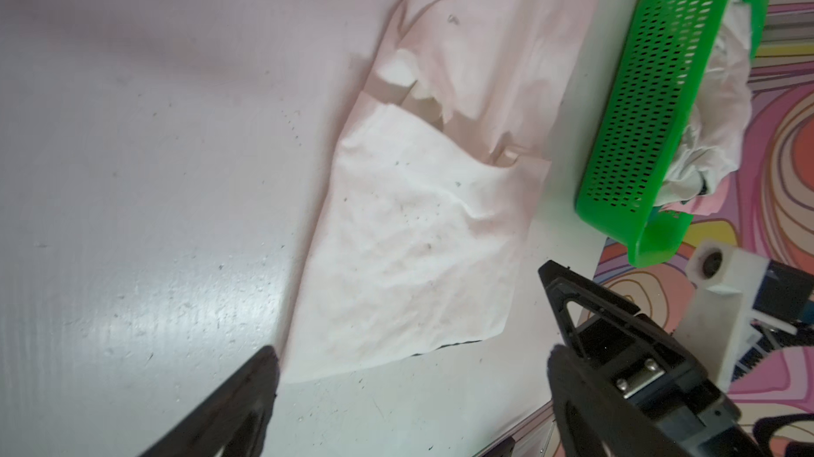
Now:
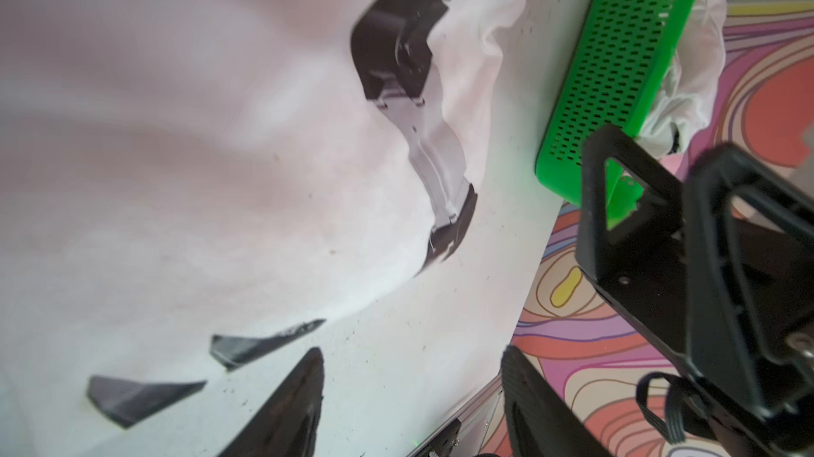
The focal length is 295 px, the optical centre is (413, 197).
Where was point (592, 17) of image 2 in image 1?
[618, 81]
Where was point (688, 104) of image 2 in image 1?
[710, 154]
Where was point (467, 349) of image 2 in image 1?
[519, 368]
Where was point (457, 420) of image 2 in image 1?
[511, 438]
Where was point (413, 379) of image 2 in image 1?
[471, 387]
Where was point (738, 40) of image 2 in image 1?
[782, 78]
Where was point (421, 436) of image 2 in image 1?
[479, 445]
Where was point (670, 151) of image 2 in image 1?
[700, 193]
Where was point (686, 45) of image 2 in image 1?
[705, 103]
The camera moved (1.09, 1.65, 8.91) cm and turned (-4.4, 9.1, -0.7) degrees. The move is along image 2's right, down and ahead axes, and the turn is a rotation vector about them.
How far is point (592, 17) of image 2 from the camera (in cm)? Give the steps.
In image 1: (618, 81)
Lens distortion: small, but non-square pixels can throw off triangulation
Depth by eye ~ 33.3 cm
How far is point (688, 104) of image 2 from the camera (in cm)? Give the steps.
In image 1: (710, 154)
Lens distortion: small
Without the rotation = (710, 154) rotated by (4.4, -9.1, 0.7) degrees = (631, 141)
Parallax in x = 631 - 688 = -57 px
Pixels from centre = 631 - 413 = 218 px
Depth = (focal length * move right - pixels from centre * move ahead) / parallax = (295 * 1.09 - 218 * 8.91) / (-57) = (321.55 - 1942.38) / (-57) = -1620.83 / (-57) = 28.4 cm
